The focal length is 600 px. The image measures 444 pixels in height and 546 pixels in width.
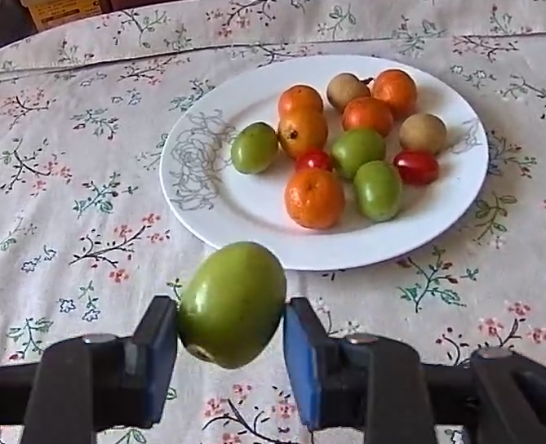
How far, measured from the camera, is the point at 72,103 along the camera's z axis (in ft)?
1.581

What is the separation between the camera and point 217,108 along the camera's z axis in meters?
0.423

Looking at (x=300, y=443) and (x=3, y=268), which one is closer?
(x=300, y=443)

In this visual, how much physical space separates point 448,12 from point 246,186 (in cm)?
24.7

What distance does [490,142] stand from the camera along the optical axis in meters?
0.382

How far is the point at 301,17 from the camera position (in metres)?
0.493

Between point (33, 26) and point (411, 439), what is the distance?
2.544 ft

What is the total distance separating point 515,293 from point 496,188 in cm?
7.9

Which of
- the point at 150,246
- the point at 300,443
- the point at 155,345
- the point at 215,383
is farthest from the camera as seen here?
the point at 150,246

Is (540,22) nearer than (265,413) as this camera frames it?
No

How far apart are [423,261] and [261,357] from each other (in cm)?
10.2

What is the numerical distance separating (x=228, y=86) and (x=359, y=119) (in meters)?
0.115

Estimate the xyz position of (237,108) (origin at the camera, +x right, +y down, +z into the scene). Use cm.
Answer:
(-2.5, -8.0, 42.5)

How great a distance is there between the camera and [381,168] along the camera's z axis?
0.333 m

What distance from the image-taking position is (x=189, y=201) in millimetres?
358

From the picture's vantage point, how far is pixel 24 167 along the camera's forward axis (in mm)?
433

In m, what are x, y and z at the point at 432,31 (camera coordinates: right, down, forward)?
(0.136, -0.158, 0.484)

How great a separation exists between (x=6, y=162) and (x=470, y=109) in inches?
13.52

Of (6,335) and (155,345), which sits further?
(6,335)

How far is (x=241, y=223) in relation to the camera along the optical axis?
1.141 ft

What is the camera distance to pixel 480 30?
47.7 centimetres

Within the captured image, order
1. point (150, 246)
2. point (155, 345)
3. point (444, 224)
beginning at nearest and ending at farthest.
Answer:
1. point (155, 345)
2. point (444, 224)
3. point (150, 246)

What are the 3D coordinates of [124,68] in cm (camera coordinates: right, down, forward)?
(-13.0, -13.5, 51.2)
